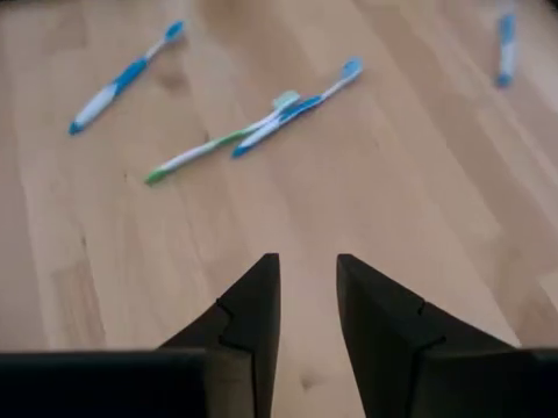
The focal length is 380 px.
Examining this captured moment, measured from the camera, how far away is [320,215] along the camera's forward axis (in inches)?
14.38

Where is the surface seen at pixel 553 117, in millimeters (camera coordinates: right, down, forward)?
(307, -102, 419)

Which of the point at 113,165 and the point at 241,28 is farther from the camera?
the point at 241,28

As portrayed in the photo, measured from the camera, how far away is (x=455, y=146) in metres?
0.40

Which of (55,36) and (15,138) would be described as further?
(55,36)

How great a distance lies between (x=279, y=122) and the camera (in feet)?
1.31

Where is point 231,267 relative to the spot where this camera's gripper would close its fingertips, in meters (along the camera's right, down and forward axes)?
(-0.053, 0.036, 0.234)

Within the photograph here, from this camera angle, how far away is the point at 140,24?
1.496 feet

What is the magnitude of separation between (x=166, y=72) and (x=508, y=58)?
0.41 m

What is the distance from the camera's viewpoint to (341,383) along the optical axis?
1.010 feet

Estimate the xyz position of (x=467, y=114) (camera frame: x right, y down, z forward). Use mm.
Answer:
(210, -105, 418)

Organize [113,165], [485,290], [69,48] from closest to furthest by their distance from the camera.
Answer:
[485,290], [113,165], [69,48]

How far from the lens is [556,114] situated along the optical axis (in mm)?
421

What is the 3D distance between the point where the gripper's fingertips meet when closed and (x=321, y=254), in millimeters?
244

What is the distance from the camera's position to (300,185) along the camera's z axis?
1.240ft

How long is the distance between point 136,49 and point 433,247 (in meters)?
0.40

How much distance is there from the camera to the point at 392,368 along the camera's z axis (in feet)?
0.23

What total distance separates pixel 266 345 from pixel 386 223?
1.025 ft

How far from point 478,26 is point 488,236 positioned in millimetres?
283

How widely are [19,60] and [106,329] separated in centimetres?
33.3

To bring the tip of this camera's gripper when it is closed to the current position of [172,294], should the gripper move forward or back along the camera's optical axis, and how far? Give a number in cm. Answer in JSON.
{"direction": "forward", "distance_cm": 22.3}

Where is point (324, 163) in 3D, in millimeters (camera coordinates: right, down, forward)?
(47, -47, 388)

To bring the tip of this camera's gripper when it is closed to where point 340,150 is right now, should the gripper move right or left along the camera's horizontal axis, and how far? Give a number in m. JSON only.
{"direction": "right", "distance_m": 0.054}

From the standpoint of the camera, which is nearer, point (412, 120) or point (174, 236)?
point (174, 236)

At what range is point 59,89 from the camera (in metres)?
0.41

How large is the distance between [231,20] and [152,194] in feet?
0.81

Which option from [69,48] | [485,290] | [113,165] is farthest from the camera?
[69,48]
